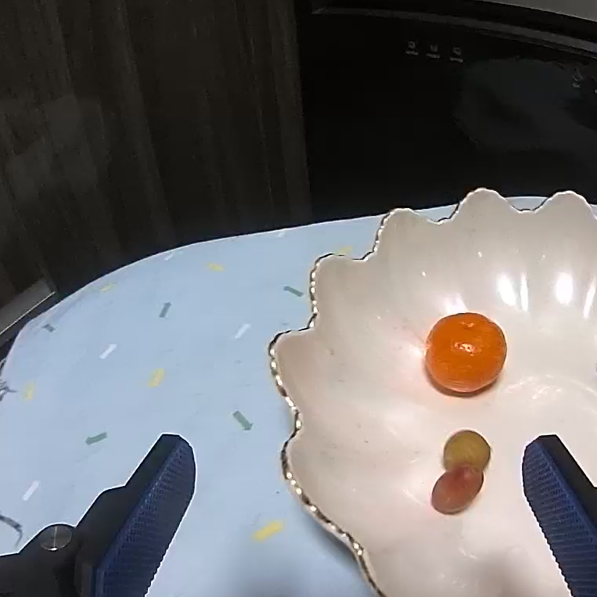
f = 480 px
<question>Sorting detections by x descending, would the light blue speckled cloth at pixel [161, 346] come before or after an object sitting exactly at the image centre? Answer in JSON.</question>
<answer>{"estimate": "after"}</answer>
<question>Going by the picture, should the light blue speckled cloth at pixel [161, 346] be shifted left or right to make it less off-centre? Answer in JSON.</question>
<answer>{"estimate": "right"}</answer>
